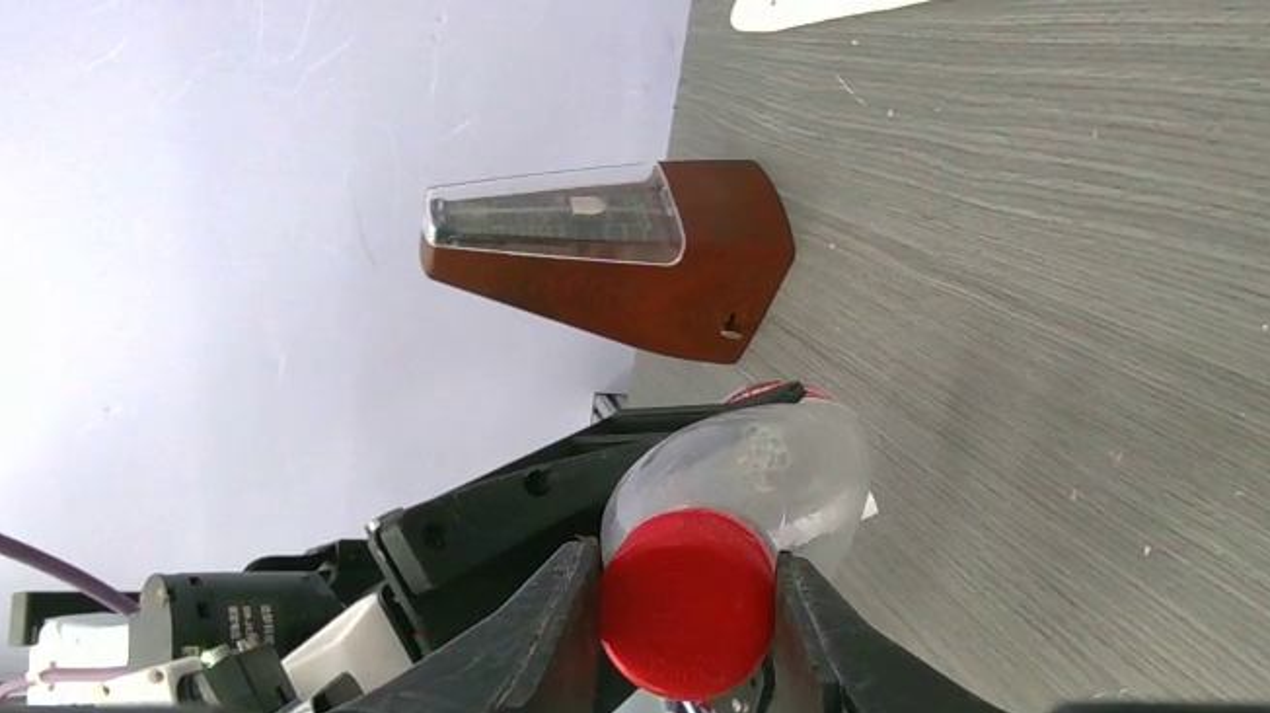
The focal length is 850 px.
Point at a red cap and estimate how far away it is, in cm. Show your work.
Position in the image: (690, 569)
Endpoints: (687, 509), (687, 700)
Size in pixels = 700 − 509 = 191 px
Physical size ≈ 3.1 cm
Distance from the camera = focal length × physical size ÷ size in pixels = 850 × 3.1 ÷ 191 = 13.8 cm
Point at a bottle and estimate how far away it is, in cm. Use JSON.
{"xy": [748, 491], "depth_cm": 19.2}
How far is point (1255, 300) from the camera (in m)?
0.242
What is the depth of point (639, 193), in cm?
48.3
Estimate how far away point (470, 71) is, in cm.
65.0
